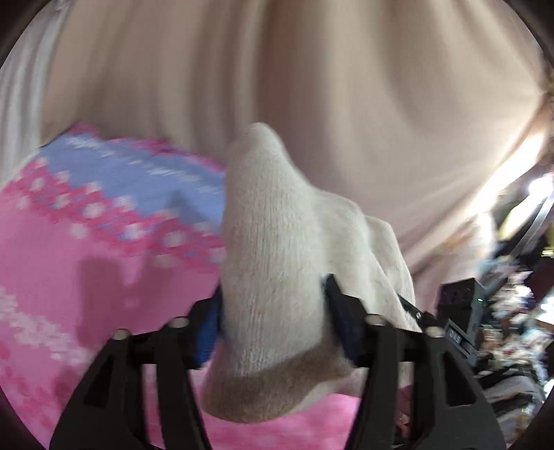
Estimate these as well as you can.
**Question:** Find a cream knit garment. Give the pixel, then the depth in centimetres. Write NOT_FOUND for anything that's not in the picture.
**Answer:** (277, 262), 10.8 cm

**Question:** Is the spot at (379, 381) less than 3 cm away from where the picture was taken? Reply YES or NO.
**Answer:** NO

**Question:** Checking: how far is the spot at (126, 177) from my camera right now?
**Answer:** 40.5 cm

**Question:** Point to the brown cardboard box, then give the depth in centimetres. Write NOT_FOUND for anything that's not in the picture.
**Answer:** NOT_FOUND

